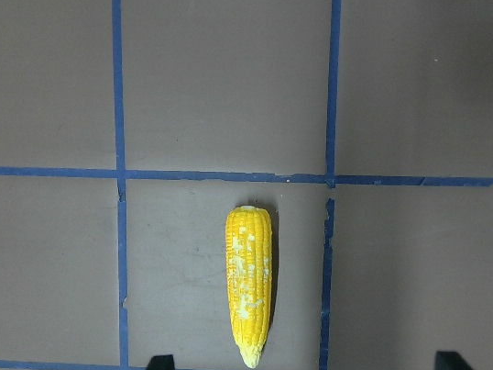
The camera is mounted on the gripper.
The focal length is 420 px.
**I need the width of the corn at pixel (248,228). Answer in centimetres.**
5.2 centimetres

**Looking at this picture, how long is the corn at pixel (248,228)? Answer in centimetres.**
20.4 centimetres

